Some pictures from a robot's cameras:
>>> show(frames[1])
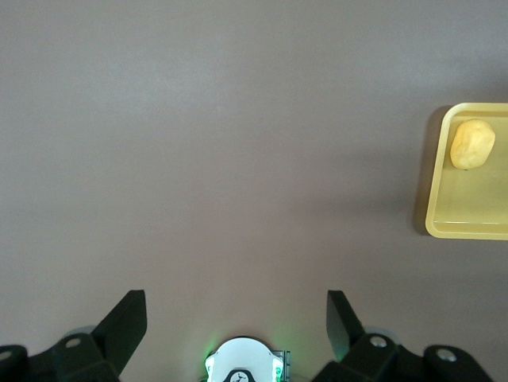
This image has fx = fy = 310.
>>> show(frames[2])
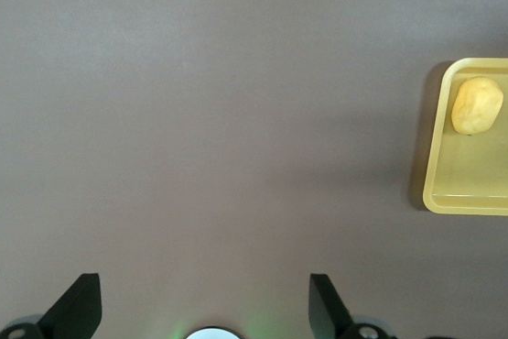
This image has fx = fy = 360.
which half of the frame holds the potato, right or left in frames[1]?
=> Right.
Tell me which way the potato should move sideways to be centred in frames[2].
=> Left.
